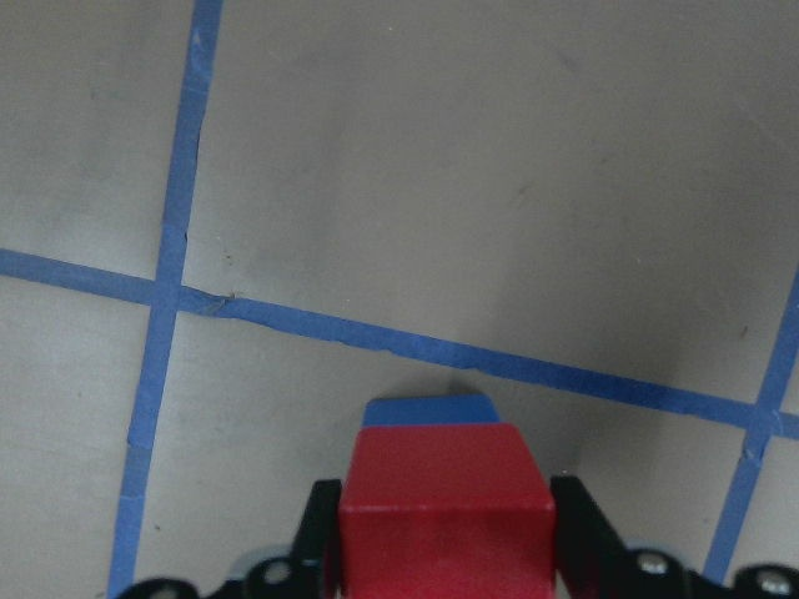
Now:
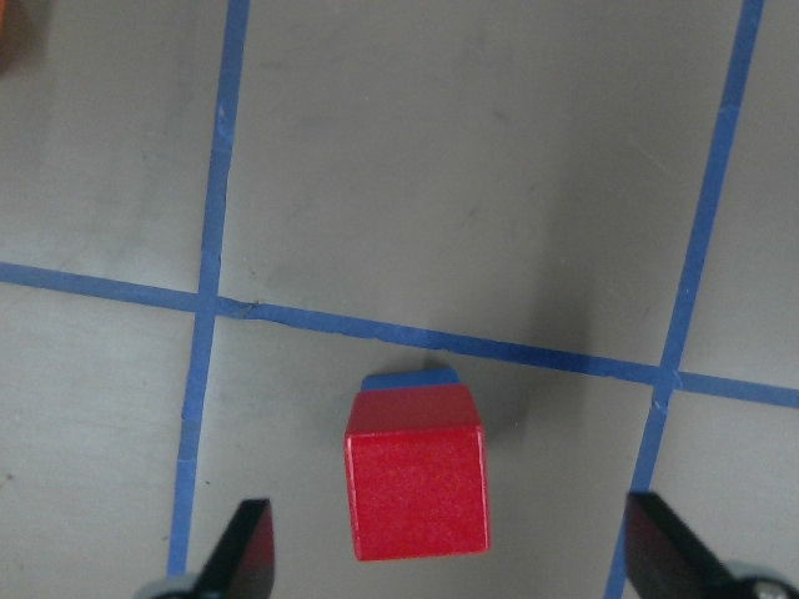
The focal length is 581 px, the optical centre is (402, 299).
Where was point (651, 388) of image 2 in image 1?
[742, 432]
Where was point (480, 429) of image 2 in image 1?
[546, 502]
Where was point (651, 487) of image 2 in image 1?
[735, 559]
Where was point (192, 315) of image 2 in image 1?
[147, 308]
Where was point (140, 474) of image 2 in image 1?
[71, 512]
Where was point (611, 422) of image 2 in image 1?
[688, 474]
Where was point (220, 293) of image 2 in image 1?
[184, 282]
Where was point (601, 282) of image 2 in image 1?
[687, 291]
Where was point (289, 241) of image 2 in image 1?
[278, 216]
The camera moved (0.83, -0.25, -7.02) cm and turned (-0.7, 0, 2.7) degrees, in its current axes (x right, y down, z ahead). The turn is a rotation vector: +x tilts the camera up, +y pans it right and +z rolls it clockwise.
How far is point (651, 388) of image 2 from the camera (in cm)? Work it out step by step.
In image 1: (742, 432)
Lens distortion: small
With the camera's turn undone = (742, 432) rotated by (0.7, 0, -2.7) degrees = (747, 408)
Shift in x = 747 - 651 = 96 px
Pixels from centre = 747 - 402 = 345 px
Depth = (focal length · move right - pixels from centre · move ahead) / shift = (581 · 0.83 - 345 · (-7.02)) / 96 = (482.23 - (-2421.9)) / 96 = 2904.13 / 96 = 30.3 cm
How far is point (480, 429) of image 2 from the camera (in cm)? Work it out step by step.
In image 1: (546, 502)
Lens distortion: small
With the camera's turn undone = (546, 502) rotated by (0.7, 0, -2.7) degrees = (555, 487)
Shift in x = 555 - 480 = 75 px
Pixels from centre = 555 - 402 = 153 px
Depth = (focal length · move right - pixels from centre · move ahead) / shift = (581 · 0.83 - 153 · (-7.02)) / 75 = (482.23 - (-1074.06)) / 75 = 1556.29 / 75 = 20.8 cm
